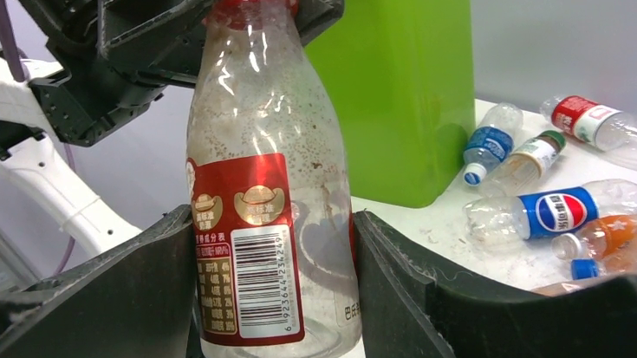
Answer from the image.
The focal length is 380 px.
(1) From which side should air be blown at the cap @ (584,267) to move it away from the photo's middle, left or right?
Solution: Left.
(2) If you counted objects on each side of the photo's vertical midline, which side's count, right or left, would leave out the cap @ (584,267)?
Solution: Left.
